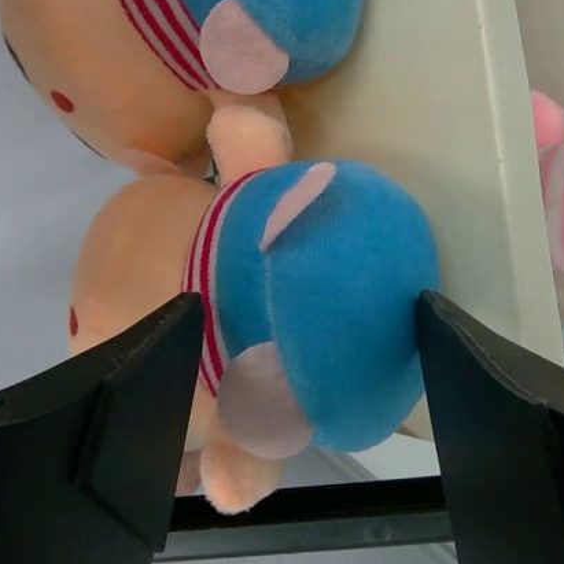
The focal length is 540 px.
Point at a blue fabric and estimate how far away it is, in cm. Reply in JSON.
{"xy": [335, 288], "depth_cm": 13.6}
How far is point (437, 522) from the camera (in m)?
0.174
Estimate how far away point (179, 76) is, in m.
0.196
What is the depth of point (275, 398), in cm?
13.7
